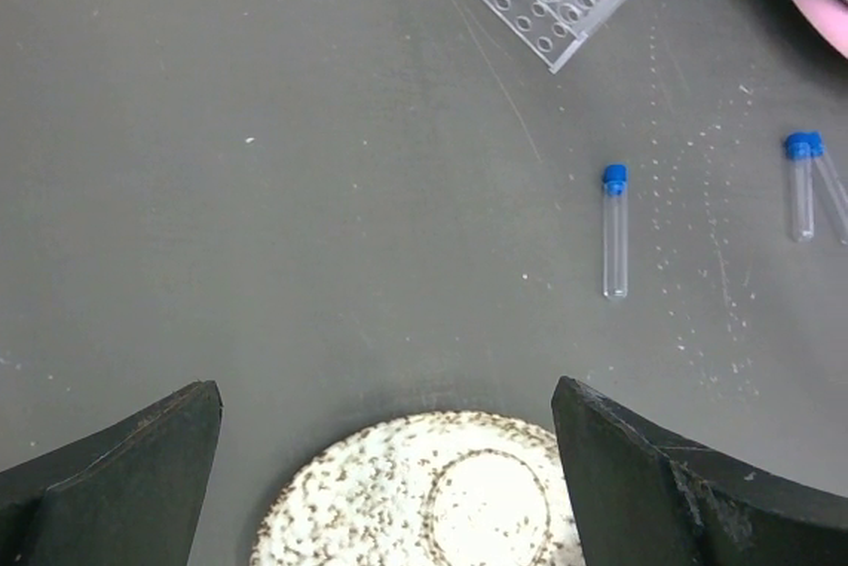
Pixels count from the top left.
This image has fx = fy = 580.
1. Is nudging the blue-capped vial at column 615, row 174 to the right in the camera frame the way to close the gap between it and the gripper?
No
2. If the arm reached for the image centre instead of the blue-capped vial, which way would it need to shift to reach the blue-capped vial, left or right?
Right
